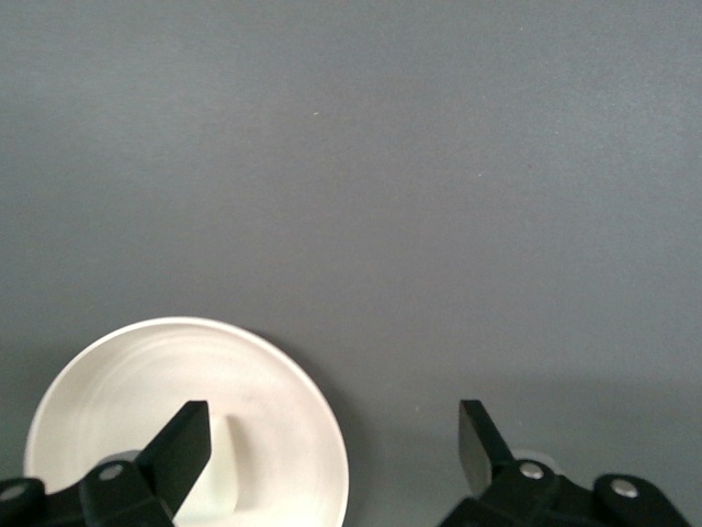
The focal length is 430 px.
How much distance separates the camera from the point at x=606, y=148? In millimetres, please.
Looks like 265 mm.
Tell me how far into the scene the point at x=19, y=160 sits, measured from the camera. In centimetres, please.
It's roughly 27.6 cm from the lens.
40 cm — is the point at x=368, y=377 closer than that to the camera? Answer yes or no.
yes
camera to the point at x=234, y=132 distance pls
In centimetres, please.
It's roughly 27.1 cm from the lens.
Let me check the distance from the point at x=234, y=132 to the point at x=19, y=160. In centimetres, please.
Best guess: 14.4 cm.
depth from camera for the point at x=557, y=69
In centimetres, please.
Maybe 26.3 cm.
